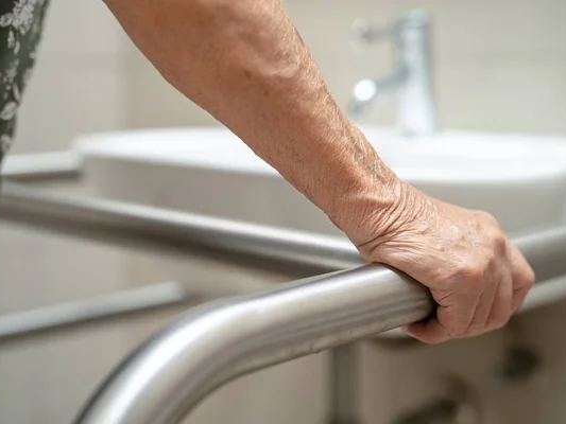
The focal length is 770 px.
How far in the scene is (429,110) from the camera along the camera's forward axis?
3.21 ft

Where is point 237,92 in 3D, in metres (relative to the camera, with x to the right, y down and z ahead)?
(-0.02, -0.06, 0.37)

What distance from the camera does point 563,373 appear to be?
0.95m

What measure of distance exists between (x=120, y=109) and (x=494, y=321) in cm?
110

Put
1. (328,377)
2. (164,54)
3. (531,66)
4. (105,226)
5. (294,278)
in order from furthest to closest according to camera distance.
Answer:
(328,377)
(531,66)
(105,226)
(294,278)
(164,54)

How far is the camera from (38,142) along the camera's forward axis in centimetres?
132

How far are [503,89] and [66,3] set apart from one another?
778mm

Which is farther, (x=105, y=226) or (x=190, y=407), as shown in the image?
(x=105, y=226)

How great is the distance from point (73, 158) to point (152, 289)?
200mm

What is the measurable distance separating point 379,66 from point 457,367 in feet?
1.44

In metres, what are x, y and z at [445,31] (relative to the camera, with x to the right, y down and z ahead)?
(0.22, -0.24, 1.02)

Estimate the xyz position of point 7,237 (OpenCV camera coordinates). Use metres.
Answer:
(-0.46, 0.04, 1.30)

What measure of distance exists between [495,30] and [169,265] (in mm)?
510

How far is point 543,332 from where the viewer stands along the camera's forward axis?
95cm

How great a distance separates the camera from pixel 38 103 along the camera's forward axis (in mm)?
1315

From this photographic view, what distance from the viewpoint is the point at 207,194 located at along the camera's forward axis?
793 millimetres

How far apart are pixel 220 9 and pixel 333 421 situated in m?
0.77

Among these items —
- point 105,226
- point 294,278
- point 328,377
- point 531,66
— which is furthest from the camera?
point 328,377

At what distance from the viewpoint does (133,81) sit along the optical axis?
141 centimetres

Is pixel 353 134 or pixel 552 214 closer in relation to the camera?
pixel 353 134

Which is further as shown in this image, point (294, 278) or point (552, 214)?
point (552, 214)

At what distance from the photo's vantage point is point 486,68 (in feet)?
3.23

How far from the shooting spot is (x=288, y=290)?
1.08 ft
